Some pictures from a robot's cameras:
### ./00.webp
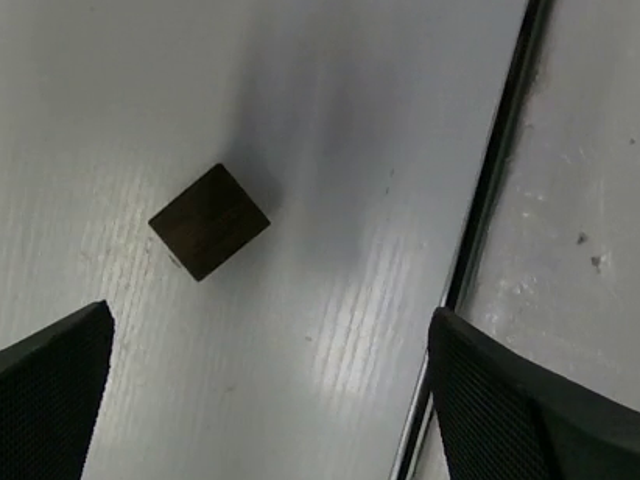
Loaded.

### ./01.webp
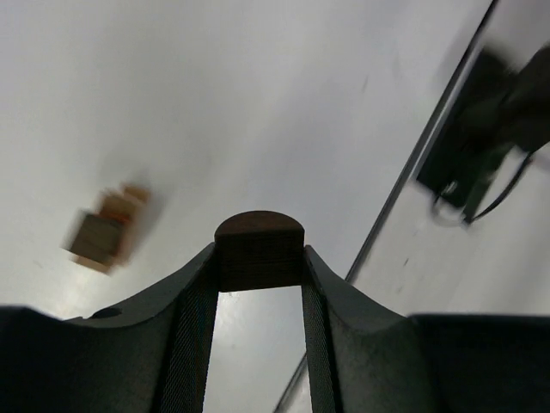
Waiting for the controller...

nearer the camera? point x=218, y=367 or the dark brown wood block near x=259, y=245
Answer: dark brown wood block near x=259, y=245
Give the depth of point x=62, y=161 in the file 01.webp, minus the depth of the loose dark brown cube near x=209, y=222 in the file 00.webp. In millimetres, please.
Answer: 94
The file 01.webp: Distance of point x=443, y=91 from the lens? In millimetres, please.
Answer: 417
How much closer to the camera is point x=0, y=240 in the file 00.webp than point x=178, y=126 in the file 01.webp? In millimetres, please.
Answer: 106
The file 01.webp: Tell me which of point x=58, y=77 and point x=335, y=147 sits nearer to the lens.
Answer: point x=58, y=77
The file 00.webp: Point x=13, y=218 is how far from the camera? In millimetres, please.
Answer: 234
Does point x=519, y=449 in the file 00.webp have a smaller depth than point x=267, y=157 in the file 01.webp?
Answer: yes
